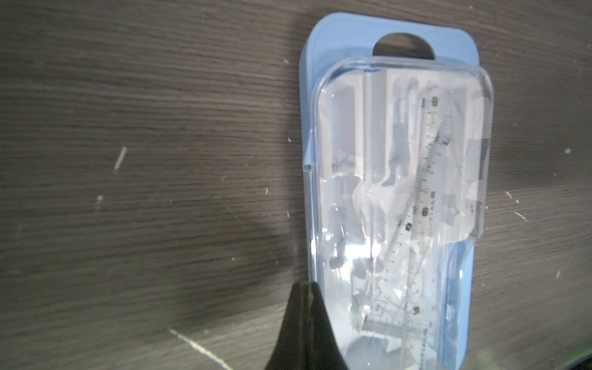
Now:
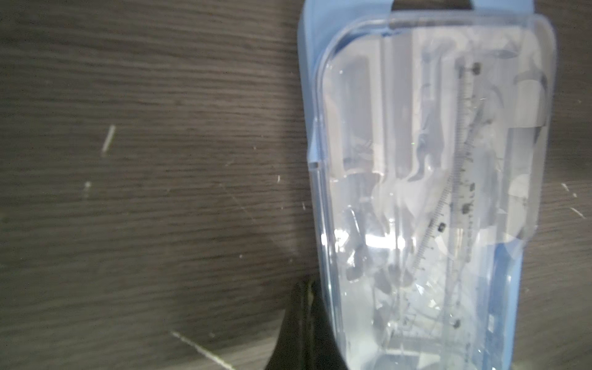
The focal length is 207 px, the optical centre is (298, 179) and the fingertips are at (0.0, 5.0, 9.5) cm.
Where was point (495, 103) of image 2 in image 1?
[449, 129]
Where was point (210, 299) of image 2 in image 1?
[205, 298]
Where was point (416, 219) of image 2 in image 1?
[388, 218]
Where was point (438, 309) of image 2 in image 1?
[402, 298]
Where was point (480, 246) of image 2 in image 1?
[438, 244]
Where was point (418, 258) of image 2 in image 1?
[389, 252]
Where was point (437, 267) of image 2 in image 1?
[404, 260]
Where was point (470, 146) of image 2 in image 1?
[430, 161]
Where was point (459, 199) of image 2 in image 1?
[420, 203]
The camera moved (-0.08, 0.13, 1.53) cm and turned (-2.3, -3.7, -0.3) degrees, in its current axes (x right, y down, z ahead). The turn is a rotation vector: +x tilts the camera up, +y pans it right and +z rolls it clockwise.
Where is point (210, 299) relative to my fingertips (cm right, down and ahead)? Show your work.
Match in image 1: (205, 298)
Lens distortion: small
Without the rotation = (205, 298) rotated by (2.3, 3.7, 0.3) degrees = (222, 284)
Shift in y = 284 − 299 = -15 px
Pixels from centre = 284 − 179 = 105 px
Depth = (focal length × move down − pixels from centre × move ahead) ÷ shift = (207 × 0.13 − 105 × 1.53) ÷ (-15) = (26.91 − 160.65) ÷ (-15) = -133.74 ÷ (-15) = 8.9 cm
Right of the camera ≈ -3.8 cm
Down from the camera ≈ 4.8 cm
Offset = (right, down, depth) − fingertips = (-3.8, 4.8, 8.9) − (0.0, 5.0, 9.5) = (-3.8, -0.2, -0.6) cm
Between the fingers? maybe
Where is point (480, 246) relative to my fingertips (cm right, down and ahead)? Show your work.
Match in image 1: (438, 244)
Lens distortion: small
Without the rotation = (438, 244) rotated by (2.3, 3.7, 0.3) degrees = (456, 239)
Shift in x = 456 − 480 = -24 px
Pixels from centre = 456 − 298 = 158 px
Depth = (focal length × move right − pixels from centre × move ahead) ÷ shift = (207 × (-0.08) − 158 × 1.53) ÷ (-24) = (-16.56 − 241.74) ÷ (-24) = -258.3 ÷ (-24) = 10.8 cm
Right of the camera ≈ 9.5 cm
Down from the camera ≈ 3.3 cm
Offset = (right, down, depth) − fingertips = (9.5, 3.3, 10.8) − (0.0, 5.0, 9.5) = (9.5, -1.7, 1.3) cm
Between the fingers? no
